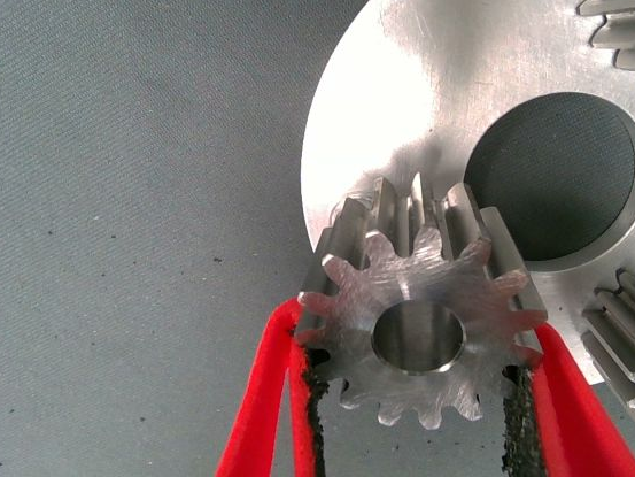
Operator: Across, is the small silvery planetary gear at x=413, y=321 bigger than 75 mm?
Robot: no
